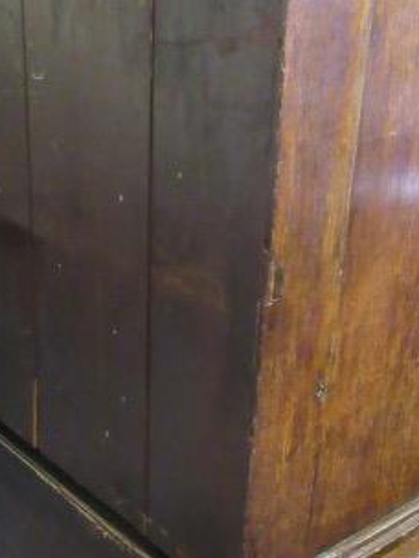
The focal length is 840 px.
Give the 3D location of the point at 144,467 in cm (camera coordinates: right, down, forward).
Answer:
(-6, 18, 80)

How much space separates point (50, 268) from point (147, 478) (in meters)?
0.23

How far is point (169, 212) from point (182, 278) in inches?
2.2

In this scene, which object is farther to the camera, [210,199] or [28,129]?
[28,129]

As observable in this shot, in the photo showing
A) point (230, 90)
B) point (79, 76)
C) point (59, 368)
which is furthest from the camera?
point (59, 368)

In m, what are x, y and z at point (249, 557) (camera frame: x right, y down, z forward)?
(0.03, 0.24, 0.73)

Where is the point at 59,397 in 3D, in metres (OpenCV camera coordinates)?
(-0.16, 0.13, 0.89)

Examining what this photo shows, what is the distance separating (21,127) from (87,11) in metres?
0.16

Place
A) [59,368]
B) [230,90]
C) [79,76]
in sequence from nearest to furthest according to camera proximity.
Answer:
[230,90], [79,76], [59,368]

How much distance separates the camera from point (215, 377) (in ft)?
2.27

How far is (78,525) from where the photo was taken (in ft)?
2.98

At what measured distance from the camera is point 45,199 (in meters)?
0.82

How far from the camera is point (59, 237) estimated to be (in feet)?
2.68

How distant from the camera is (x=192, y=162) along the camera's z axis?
0.65 meters

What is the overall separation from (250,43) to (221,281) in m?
0.18

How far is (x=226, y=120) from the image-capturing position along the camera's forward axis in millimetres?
616

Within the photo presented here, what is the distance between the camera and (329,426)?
0.75m

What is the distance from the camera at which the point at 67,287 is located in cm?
83

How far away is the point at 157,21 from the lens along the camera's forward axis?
0.64 metres

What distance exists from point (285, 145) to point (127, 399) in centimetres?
32

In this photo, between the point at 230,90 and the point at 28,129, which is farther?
the point at 28,129

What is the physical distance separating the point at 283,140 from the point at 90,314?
0.30m

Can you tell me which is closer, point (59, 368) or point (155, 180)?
point (155, 180)
